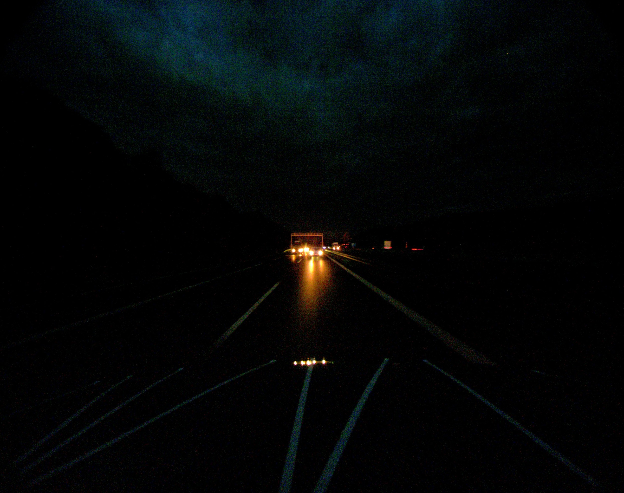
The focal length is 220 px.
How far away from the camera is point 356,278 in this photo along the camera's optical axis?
10.9 metres

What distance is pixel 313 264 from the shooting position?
1953 centimetres

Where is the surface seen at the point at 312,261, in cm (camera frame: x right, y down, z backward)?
(-3, 134, -2355)

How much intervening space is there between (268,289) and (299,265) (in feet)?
35.4

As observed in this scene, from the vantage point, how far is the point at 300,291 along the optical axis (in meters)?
8.16

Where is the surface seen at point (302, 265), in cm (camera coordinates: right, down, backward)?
(-92, 142, -1935)

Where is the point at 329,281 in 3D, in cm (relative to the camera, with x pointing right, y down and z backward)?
(75, 151, -1018)

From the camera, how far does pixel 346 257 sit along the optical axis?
24.4 m

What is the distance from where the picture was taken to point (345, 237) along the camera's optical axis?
23.0 metres

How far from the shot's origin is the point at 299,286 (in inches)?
361

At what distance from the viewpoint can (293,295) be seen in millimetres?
7542

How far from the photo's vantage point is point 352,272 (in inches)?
533

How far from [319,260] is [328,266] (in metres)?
6.92

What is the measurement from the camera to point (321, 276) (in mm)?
11835
